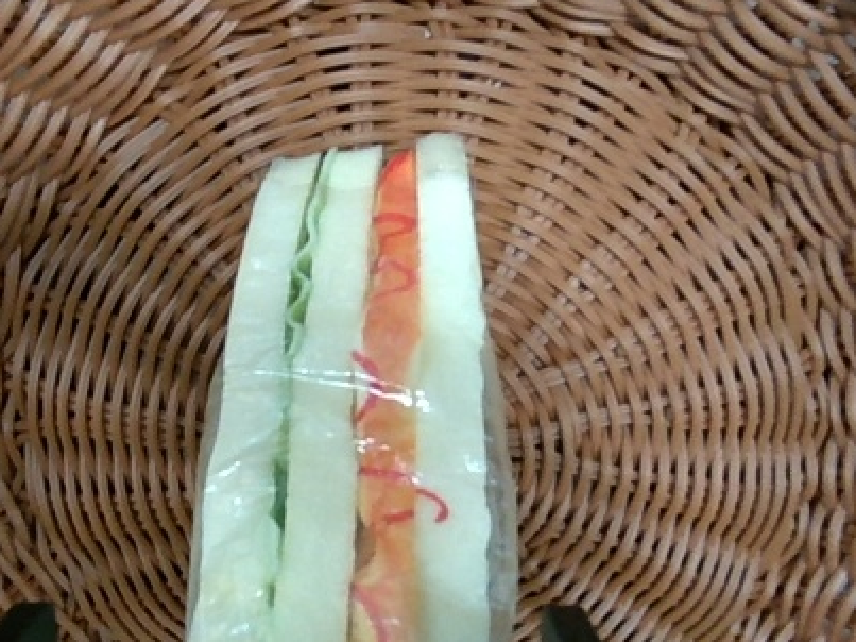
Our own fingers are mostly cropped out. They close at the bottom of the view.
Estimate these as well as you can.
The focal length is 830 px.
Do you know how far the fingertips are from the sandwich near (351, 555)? About 36 mm
